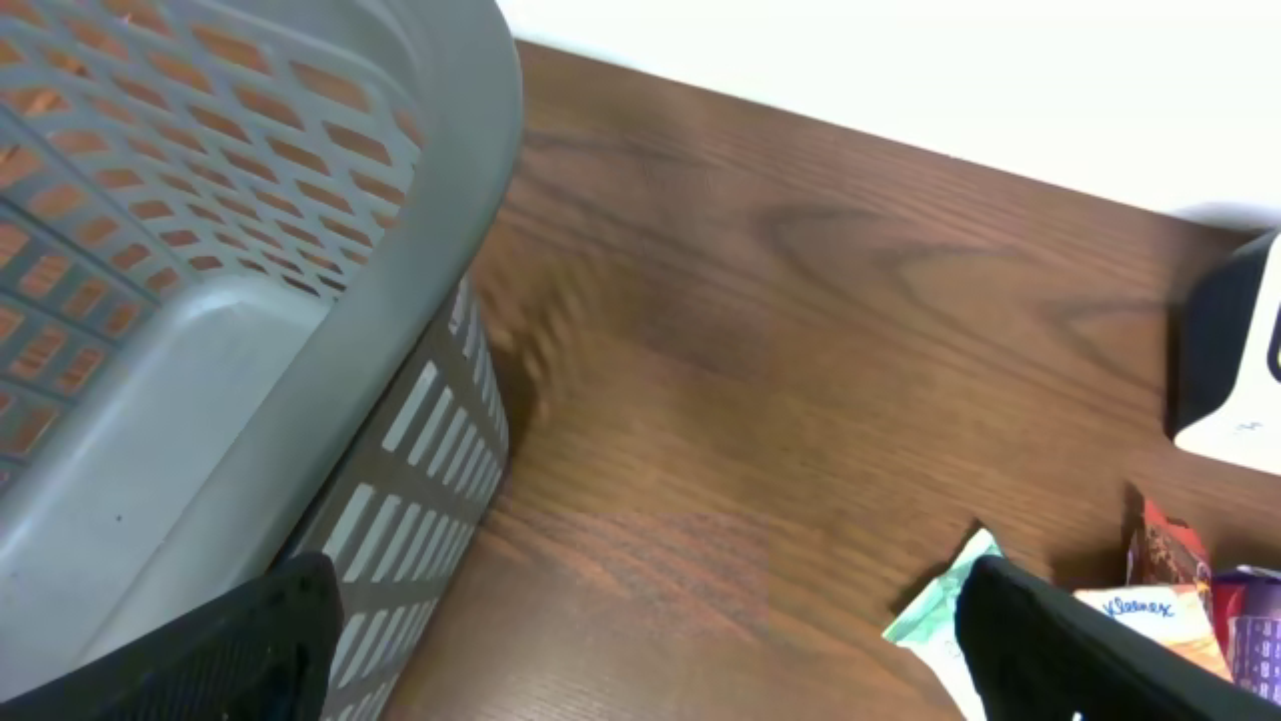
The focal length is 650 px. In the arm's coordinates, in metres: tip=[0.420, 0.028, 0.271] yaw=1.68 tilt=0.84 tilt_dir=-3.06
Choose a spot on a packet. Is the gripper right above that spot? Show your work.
Packet: at (923, 629)
Where the gripper would land: (627, 615)
Offset right in the image ≈ 0.155 m
Offset up in the image ≈ -0.007 m
Image right, in the arm's axes = (cos(yaw), sin(yaw)) = (cos(1.68), sin(1.68)) = (-0.109, 0.994)
Image up, in the arm's axes = (-sin(yaw), cos(yaw)) = (-0.994, -0.109)
Move = offset right · image right + offset up · image up = 0.155 · (-0.109, 0.994) + (-0.007) · (-0.994, -0.109) = (-0.010, 0.155) m
Target = tip + move = (0.420, 0.028) + (-0.010, 0.155) = (0.410, 0.183) m
Length of the move = √((-0.010)² + 0.155²) = 0.155 m
Lined up (within 0.02 m)? 0.155 ≥ 0.02, so no
